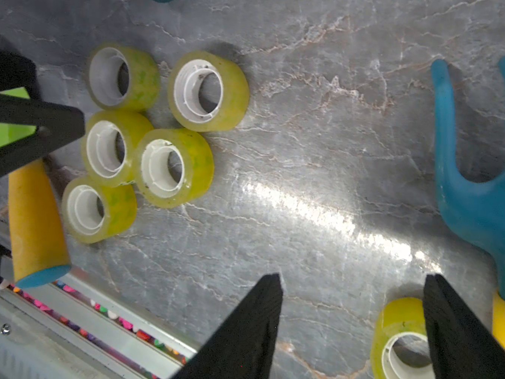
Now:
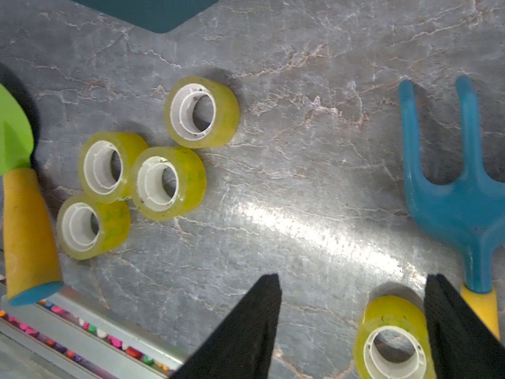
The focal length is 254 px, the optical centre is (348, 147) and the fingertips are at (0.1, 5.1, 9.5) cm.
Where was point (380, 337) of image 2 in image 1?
[400, 340]
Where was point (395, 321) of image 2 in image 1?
[417, 327]
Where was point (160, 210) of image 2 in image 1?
[166, 196]
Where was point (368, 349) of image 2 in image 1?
[386, 353]
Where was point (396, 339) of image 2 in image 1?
[415, 343]
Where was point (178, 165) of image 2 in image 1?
[183, 149]
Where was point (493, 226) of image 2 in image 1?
out of view
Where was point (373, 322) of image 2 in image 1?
[394, 327]
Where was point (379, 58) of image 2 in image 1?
[408, 34]
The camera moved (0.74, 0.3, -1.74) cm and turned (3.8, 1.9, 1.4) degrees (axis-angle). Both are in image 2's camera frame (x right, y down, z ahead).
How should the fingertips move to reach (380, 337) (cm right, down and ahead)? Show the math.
In image 1: (400, 340)
Lens distortion: small
With the camera's turn undone = (400, 340) rotated by (-3.8, -1.9, -1.4) degrees = (399, 365)
Shift in y = 365 − 337 = 28 px
Pixels from centre = 365 − 147 = 218 px
Depth = (focal length × move down − pixels from centre × move ahead) ÷ shift = (254 × 0.3 − 218 × (-1.74)) ÷ 28 = (76.2 − (-379.32)) ÷ 28 = 455.52 ÷ 28 = 16.3 cm
Right of the camera ≈ 2.0 cm
Down from the camera ≈ 11.4 cm
From the fingertips = (right, down, depth) − fingertips = (2.0, 11.4, 16.3) − (0.1, 5.1, 9.5) = (1.9, 6.3, 6.8) cm
Between the fingers? no
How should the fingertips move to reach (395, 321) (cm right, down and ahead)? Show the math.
In image 1: (417, 327)
Lens distortion: small
With the camera's turn undone = (417, 327) rotated by (-3.8, -1.9, -1.4) degrees = (416, 350)
Shift in y = 350 − 321 = 29 px
Pixels from centre = 350 − 147 = 203 px
Depth = (focal length × move down − pixels from centre × move ahead) ÷ shift = (254 × 0.3 − 203 × (-1.74)) ÷ 29 = (76.2 − (-353.22)) ÷ 29 = 429.42 ÷ 29 = 14.8 cm
Right of the camera ≈ 2.7 cm
Down from the camera ≈ 9.5 cm
From the fingertips = (right, down, depth) − fingertips = (2.7, 9.5, 14.8) − (0.1, 5.1, 9.5) = (2.6, 4.4, 5.3) cm
Between the fingers? no
